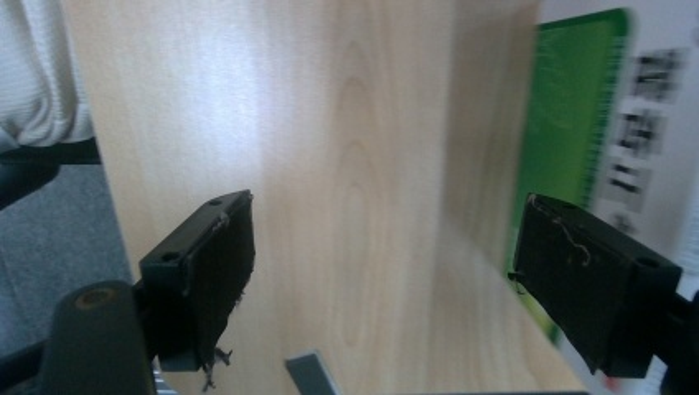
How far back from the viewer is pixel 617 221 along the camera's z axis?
117mm

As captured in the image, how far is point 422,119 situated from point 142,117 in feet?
0.44

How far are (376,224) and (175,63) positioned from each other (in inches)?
4.88

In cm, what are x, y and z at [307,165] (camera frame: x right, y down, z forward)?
(-2.1, -1.6, 18.0)

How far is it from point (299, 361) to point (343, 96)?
0.16 metres

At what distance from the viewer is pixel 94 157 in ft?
1.09

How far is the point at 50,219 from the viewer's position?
2.749 feet

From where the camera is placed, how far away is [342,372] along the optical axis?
228 mm

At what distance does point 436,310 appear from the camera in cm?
21.2

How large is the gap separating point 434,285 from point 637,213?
0.11 metres

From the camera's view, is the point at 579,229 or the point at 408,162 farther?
the point at 408,162

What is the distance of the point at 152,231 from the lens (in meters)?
0.19

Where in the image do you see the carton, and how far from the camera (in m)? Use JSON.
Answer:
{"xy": [577, 124], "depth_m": 0.135}

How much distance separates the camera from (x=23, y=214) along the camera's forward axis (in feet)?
2.73

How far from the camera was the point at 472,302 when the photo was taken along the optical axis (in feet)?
0.69

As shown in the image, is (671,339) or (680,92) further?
(680,92)

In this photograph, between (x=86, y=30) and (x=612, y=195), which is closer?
(x=612, y=195)

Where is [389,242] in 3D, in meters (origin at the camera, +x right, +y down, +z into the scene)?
(0.022, 0.025, 0.196)
